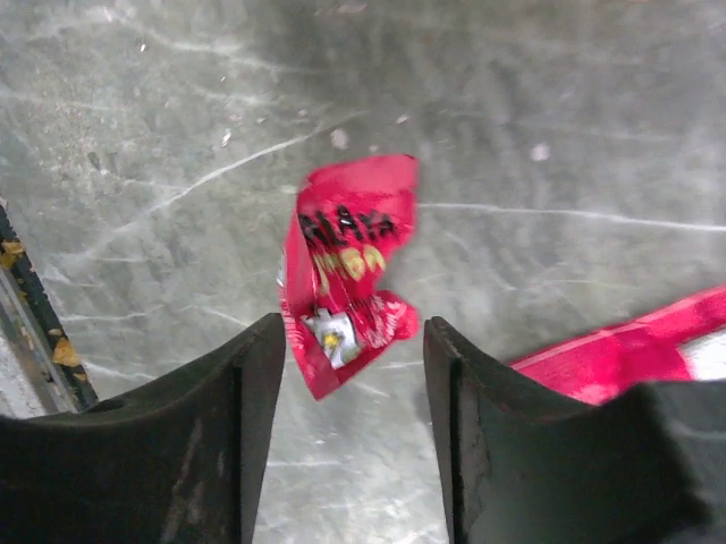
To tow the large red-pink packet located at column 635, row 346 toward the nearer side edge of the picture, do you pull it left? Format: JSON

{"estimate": "no"}

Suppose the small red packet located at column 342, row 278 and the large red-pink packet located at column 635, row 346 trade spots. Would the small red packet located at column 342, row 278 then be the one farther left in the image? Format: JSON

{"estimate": "no"}

